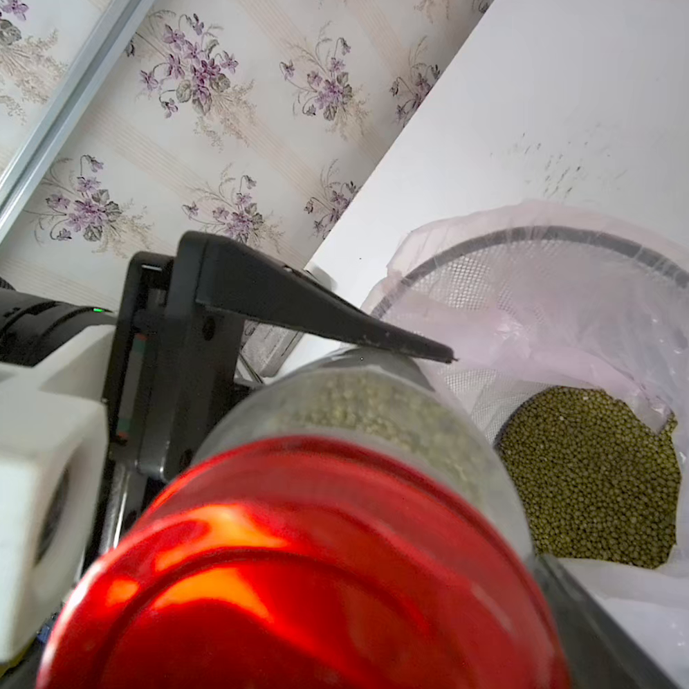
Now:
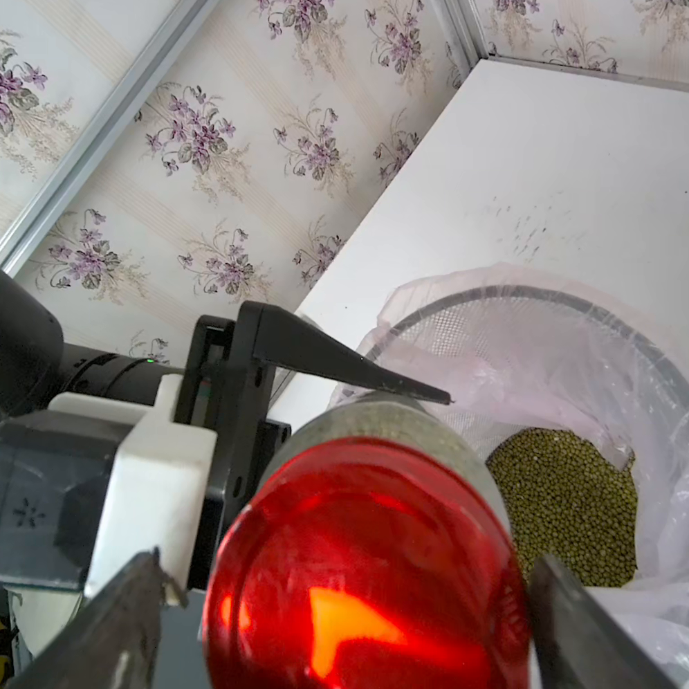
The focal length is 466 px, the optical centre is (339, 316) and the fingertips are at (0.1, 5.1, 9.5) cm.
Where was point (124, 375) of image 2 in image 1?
[59, 326]
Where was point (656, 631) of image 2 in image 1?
out of view
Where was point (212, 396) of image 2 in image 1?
[148, 352]
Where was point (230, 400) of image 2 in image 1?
[167, 357]
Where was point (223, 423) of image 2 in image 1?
[161, 386]
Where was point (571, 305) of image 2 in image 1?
[614, 248]
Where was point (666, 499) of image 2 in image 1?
out of view
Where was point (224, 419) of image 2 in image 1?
[162, 380]
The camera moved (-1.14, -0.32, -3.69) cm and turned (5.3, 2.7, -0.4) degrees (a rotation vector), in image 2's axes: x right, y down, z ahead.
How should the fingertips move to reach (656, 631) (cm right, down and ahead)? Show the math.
Match in image 1: out of view, so can't triangulate
Depth by eye ≈ 20.5 cm
Right of the camera ≈ 14.0 cm
Down from the camera ≈ 13.0 cm
Offset = (right, down, depth) − fingertips = (14.0, 13.0, 20.5) − (0.1, 5.1, 9.5) = (13.9, 7.9, 11.0) cm
Between the fingers? no
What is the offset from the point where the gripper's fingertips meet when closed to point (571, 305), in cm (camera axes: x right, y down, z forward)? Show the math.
Match in image 1: (614, 248)
Lens distortion: small, but non-square pixels can throw off triangulation
Depth by eye ≈ 28.3 cm
Right of the camera = (x − centre x) × depth ÷ focal length = (571 − 339) × 28.3 ÷ 466 = 14.1 cm
Down from the camera = (y − centre y) × depth ÷ focal length = (305 − 316) × 28.3 ÷ 466 = -0.7 cm
Offset = (right, down, depth) − fingertips = (14.1, -0.7, 28.3) − (0.1, 5.1, 9.5) = (14.0, -5.8, 18.8) cm
Between the fingers? no
